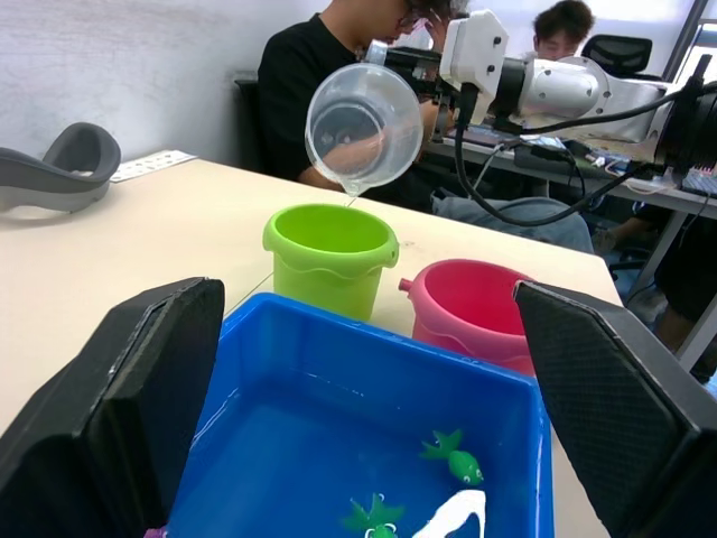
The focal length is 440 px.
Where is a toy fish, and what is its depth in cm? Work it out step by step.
Location: (376, 520)
Opposite edges: (353, 510), (395, 522)
Apparent span = √((395 − 353)² + (522 − 510)²) = 44 px
Actual span ≈ 2.4 cm
Depth = focal length × actual span / apparent span = 440 × 2.4 / 44 = 24.0 cm
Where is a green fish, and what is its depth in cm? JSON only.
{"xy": [464, 467], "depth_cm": 27.5}
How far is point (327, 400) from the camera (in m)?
0.32
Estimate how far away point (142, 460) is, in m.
0.06
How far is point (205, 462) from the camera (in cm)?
26.4
